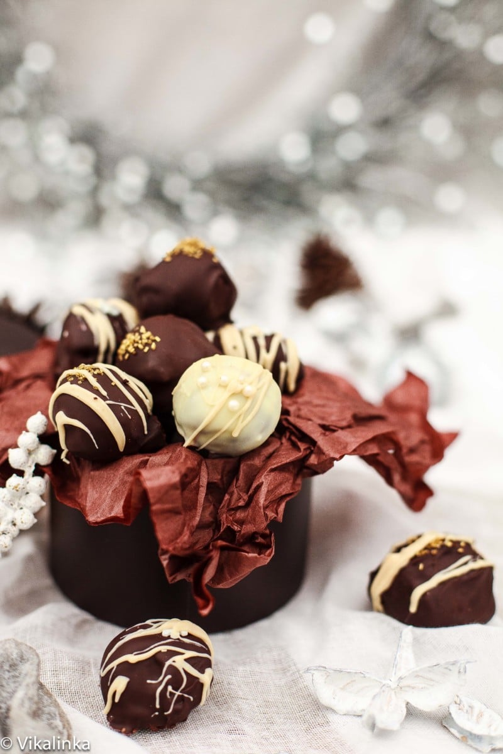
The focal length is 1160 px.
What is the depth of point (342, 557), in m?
0.40
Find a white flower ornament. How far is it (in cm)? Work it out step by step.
Pixel: (390, 690)
Edge pixels: (318, 697), (463, 679)
Span in pixels = √((463 − 318)² + (697 − 679)²) = 146 px
True span ≈ 4.0 cm
Distance from the camera = focal length × true span ÷ span in pixels = 1160 × 4.0 ÷ 146 = 31.8 cm
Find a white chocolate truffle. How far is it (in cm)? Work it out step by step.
Pixel: (226, 404)
Edge pixels: (173, 404), (280, 404)
Span in pixels = 280 − 173 = 107 px
True span ≈ 3.1 cm
Distance from the camera = focal length × true span ÷ span in pixels = 1160 × 3.1 ÷ 107 = 33.6 cm
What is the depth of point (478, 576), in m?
0.35
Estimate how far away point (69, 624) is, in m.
0.36
